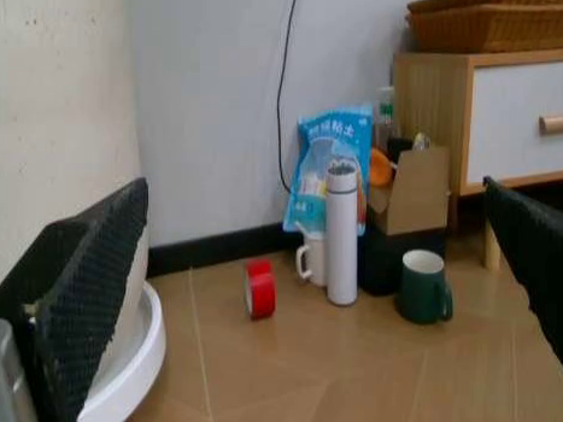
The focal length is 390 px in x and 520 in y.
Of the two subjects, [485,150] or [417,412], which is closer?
[417,412]

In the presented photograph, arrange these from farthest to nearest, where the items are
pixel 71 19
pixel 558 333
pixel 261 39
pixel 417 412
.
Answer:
pixel 261 39, pixel 417 412, pixel 71 19, pixel 558 333

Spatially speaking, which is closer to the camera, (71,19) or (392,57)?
(71,19)

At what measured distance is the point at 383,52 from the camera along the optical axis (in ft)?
3.461

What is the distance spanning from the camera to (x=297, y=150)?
104.9cm

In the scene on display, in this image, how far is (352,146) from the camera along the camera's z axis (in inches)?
36.95

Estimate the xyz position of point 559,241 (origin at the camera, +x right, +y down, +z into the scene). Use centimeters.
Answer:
(6.8, 0.6, 9.6)

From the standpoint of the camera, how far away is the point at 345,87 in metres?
1.046

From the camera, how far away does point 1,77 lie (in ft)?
1.234

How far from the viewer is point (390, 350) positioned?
2.411 ft

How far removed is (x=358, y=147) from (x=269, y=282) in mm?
332

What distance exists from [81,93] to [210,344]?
457mm

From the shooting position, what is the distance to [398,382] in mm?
667

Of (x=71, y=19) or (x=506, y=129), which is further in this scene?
(x=506, y=129)

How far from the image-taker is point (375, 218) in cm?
86.0

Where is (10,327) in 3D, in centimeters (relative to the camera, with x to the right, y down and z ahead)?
(-5.0, 1.6, 7.1)

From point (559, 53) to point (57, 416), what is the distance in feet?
3.367

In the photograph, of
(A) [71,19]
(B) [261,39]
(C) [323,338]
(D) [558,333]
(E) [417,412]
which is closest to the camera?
(D) [558,333]

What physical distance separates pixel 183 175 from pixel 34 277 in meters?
0.919

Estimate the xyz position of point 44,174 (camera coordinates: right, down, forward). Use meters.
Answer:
(-0.260, -0.030, 0.418)

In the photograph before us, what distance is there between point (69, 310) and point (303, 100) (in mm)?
979

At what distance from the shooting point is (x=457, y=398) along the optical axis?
63.4 centimetres

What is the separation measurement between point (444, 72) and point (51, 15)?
0.757m
